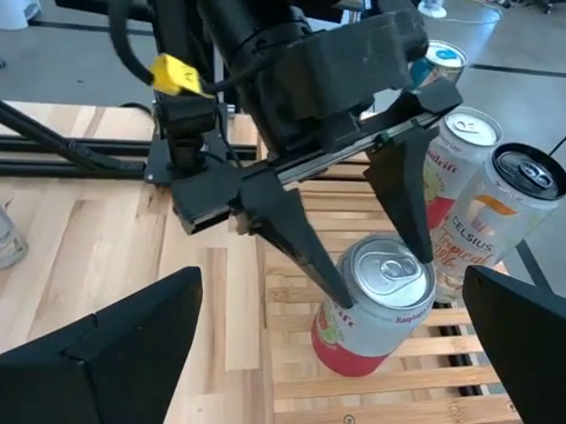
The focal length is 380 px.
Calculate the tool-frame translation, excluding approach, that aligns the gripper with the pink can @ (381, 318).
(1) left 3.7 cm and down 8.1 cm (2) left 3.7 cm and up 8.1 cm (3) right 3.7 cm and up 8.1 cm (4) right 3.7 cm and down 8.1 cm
4

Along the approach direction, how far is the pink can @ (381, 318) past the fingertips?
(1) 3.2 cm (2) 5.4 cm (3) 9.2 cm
3

